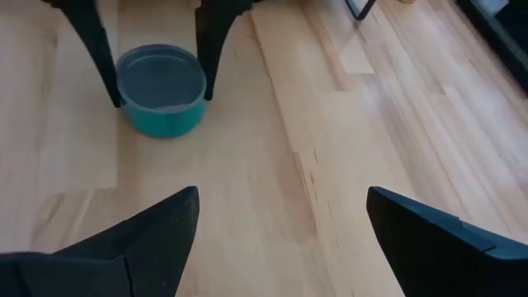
1. Please work out how wide the teal can located at (162, 83) is. Give it in centimeters.
Around 6 cm across.
